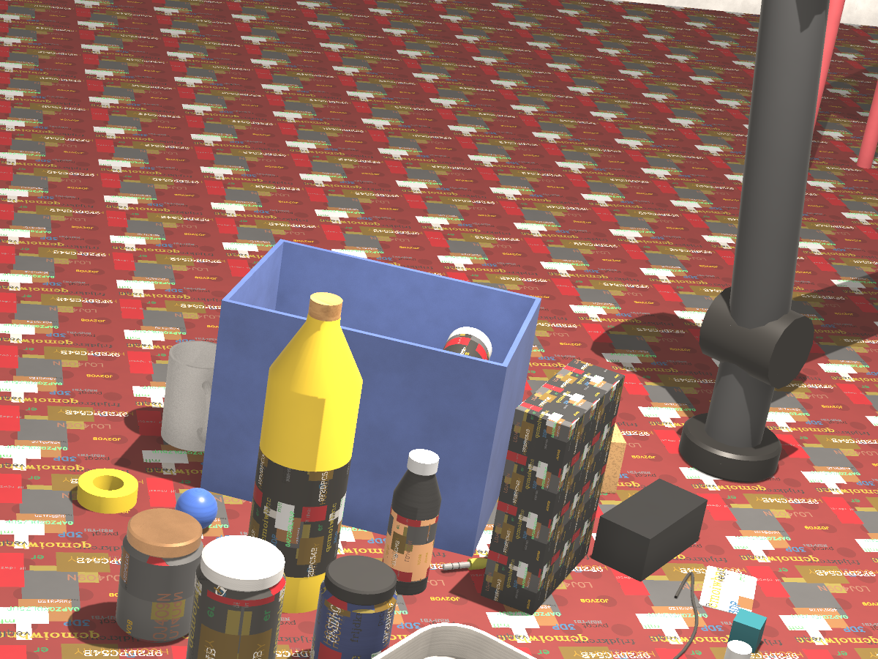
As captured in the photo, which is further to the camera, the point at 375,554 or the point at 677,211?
the point at 677,211

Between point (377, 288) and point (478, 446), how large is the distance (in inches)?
10.39

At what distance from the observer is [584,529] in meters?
1.931

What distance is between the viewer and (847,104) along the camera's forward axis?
387.8 centimetres

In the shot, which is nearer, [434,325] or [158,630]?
[158,630]

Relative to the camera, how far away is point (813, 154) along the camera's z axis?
11.478ft

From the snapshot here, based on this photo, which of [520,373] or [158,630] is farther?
[520,373]

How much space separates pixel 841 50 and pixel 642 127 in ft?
3.418

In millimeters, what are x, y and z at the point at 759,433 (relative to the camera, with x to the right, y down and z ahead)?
(379, 122, 2193)

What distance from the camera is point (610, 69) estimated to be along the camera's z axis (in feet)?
12.621

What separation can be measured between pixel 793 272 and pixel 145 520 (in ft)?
2.703

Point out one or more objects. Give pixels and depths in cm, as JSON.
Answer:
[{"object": "bottle", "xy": [413, 523], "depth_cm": 180.9}]

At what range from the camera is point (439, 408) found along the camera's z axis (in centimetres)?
187.7

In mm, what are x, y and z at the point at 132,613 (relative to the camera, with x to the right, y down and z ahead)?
(-279, 259, 1687)

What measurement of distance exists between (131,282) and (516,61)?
1532 millimetres

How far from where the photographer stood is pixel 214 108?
3194mm

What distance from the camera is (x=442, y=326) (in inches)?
81.01

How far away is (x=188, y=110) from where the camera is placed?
3.165 m
